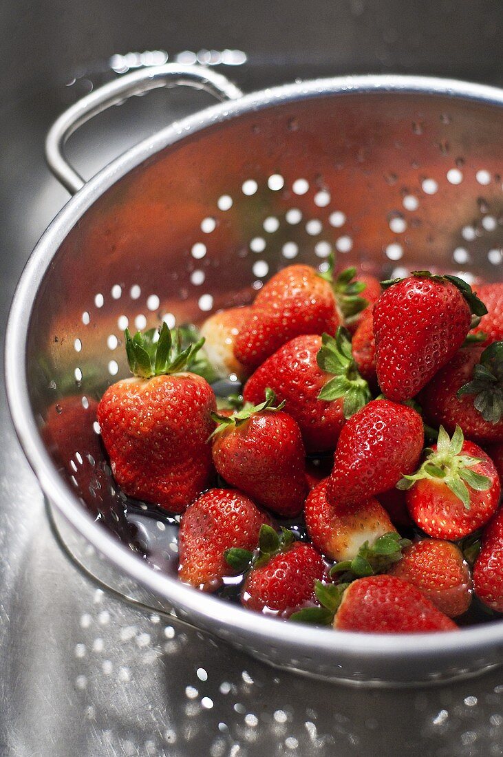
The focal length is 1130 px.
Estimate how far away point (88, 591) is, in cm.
35.7
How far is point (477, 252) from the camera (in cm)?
40.4
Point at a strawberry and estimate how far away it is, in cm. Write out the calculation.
Position in the image: (159, 423)
Edges: (152, 329), (164, 508)
Size in the image = √((164 − 152)² + (508 − 329)²) = 179 px
True size ≈ 5.3 cm
Depth = focal length × true size / size in the image = 1130 × 5.3 / 179 = 33.5 cm
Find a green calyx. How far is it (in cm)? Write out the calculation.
Position in the image: (457, 283)
Edges: (381, 281), (486, 308)
Size in the image = √((486 − 381)² + (308 − 281)²) = 108 px
True size ≈ 3.1 cm
Depth = focal length × true size / size in the image = 1130 × 3.1 / 108 = 32.4 cm
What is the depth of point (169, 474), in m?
0.339
